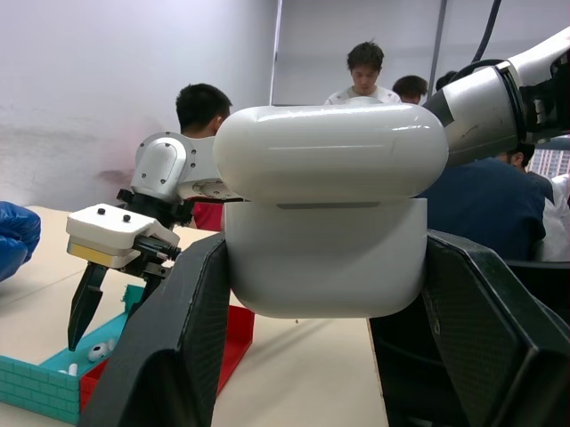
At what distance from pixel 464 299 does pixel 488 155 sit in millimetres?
259

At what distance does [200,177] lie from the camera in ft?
1.049

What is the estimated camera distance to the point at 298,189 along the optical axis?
7.6 centimetres

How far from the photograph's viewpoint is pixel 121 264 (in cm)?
25.2

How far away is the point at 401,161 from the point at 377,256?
0.024 meters

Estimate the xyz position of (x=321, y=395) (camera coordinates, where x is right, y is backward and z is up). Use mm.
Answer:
(33, -291, -147)

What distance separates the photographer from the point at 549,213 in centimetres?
86.0

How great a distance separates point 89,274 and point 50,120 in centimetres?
82.2

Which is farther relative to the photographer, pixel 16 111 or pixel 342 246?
pixel 16 111

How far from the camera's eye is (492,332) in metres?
0.062

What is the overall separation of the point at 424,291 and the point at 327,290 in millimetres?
27

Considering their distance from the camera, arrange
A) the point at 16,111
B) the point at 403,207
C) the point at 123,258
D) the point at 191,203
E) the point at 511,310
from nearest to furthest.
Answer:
1. the point at 511,310
2. the point at 403,207
3. the point at 123,258
4. the point at 191,203
5. the point at 16,111

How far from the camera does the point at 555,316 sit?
0.060 metres

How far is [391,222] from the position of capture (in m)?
0.083

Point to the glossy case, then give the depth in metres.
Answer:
(329,223), 0.083 metres

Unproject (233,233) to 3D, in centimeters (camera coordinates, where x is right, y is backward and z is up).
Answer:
(-1.2, -8.8, -0.4)

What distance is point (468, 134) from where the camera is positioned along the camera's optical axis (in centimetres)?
26.8

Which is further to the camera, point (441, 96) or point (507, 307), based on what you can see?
point (441, 96)
